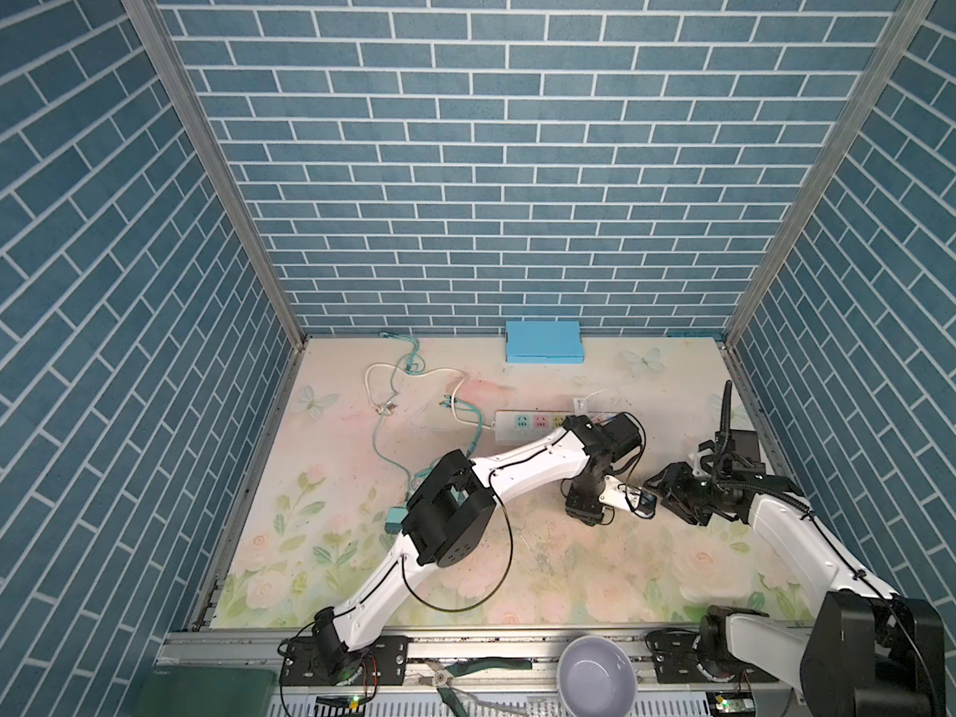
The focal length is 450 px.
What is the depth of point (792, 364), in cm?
103.1
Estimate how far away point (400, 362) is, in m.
1.18
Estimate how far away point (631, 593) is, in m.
0.83
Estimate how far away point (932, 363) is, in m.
0.69
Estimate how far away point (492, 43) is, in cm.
76.0
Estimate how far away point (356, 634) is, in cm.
62.7
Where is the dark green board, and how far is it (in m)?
(194, 693), 0.695 m
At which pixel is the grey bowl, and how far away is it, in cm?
(597, 677), 73.1 cm
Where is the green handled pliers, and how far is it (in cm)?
(440, 677), 72.5 cm
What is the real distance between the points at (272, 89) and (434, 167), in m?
0.31
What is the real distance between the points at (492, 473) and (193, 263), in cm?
71.2
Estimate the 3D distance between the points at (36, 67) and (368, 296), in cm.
68.5
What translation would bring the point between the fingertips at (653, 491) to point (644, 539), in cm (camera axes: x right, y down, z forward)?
-1.3, 9.7, 1.4
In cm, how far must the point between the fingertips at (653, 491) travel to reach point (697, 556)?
14.8
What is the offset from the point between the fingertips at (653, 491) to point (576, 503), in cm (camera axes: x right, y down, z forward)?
-15.9, 0.4, -6.8
